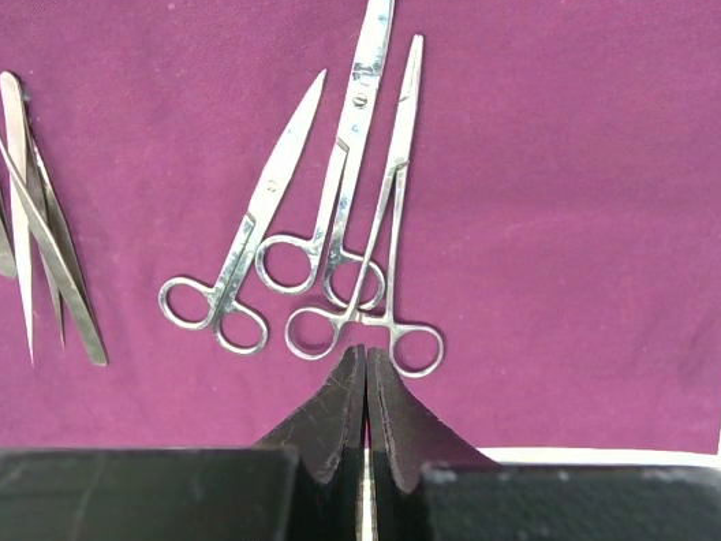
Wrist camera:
What distance is pixel (x=144, y=226) from the camera at, in centimeters?

23.1 cm.

What distance is pixel (x=210, y=11) from the camera at, in centimeters?

18.3 cm.

What distance is pixel (x=559, y=82) from the camera at, in centimeters?

17.6 cm.

What distance is pixel (x=641, y=190) from the camera at, in centimeters?

18.8 cm.

What distance is pixel (x=11, y=276) from the camera at, in centimeters?

25.9 cm.

